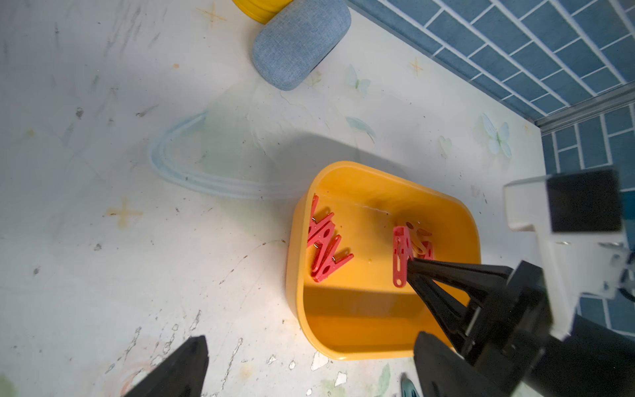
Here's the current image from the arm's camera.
The red clothespin at column 402, row 257: nearer than 0.34 m to the end effector's fingertips? True or false?
Answer:
true
